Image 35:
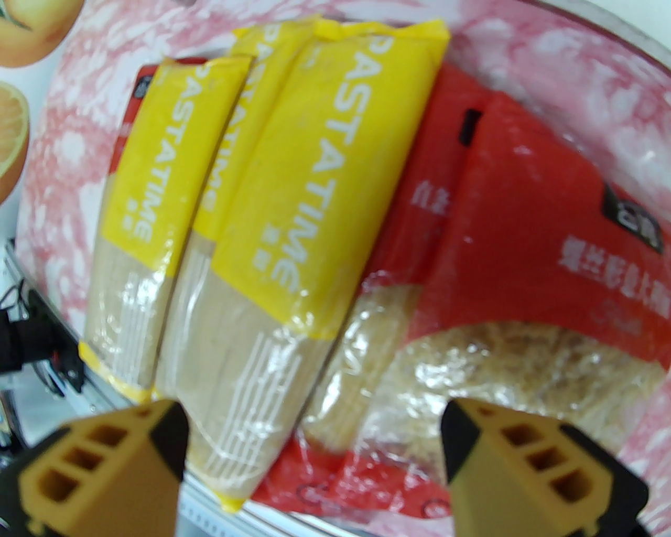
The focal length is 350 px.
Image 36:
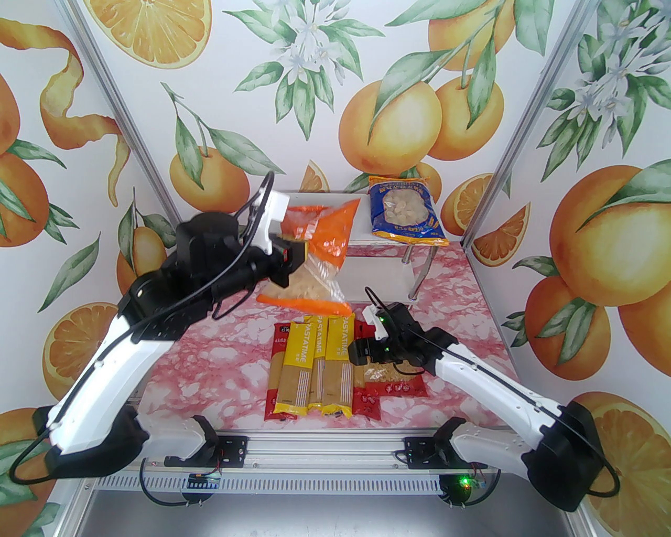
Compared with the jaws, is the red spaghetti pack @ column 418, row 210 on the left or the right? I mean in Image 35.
Hmm, right.
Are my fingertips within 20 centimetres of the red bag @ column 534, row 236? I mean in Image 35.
yes
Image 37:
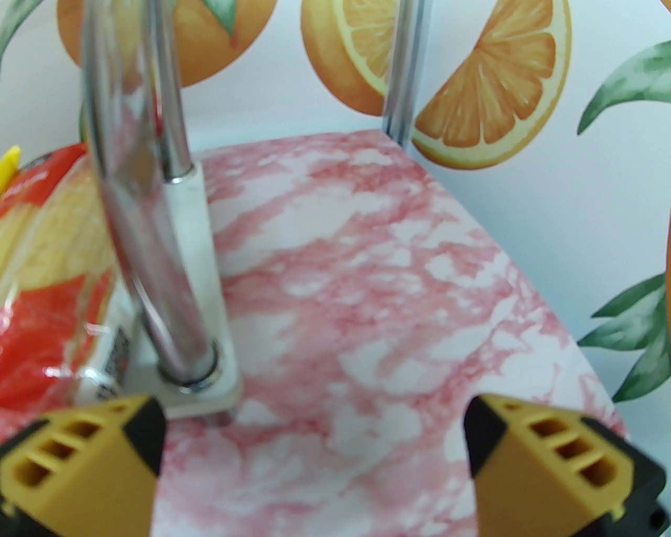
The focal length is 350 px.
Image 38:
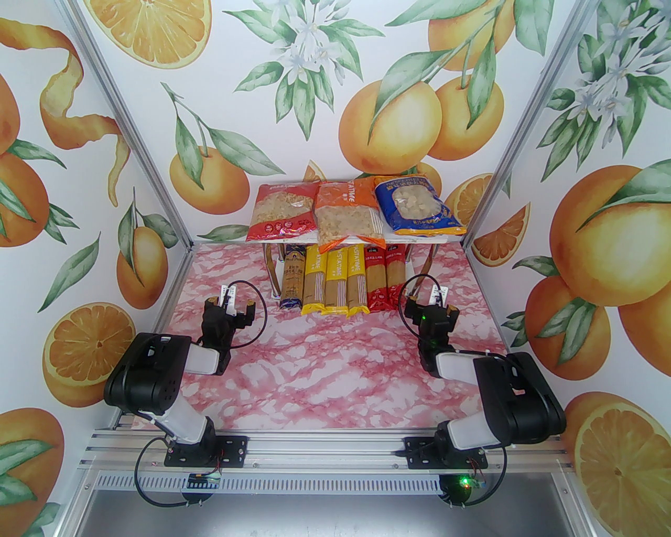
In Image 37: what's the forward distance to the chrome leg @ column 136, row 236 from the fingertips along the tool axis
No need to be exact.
Close to 1 centimetre.
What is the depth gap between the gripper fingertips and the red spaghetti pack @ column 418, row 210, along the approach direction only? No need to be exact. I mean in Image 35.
About 8 centimetres, forward only.
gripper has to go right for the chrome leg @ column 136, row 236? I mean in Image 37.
no
